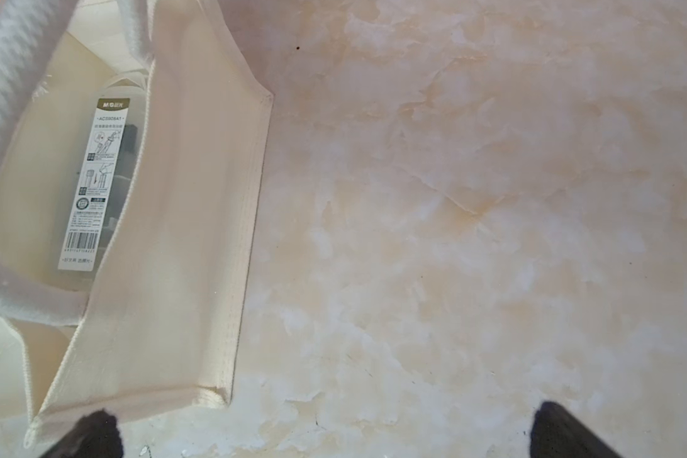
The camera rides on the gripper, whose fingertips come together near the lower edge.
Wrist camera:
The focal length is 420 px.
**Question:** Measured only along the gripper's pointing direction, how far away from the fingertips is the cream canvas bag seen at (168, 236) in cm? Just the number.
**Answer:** 13.8

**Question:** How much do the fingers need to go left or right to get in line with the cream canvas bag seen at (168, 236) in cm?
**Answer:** 9.0 left

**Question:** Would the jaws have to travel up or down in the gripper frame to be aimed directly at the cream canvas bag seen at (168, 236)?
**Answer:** down

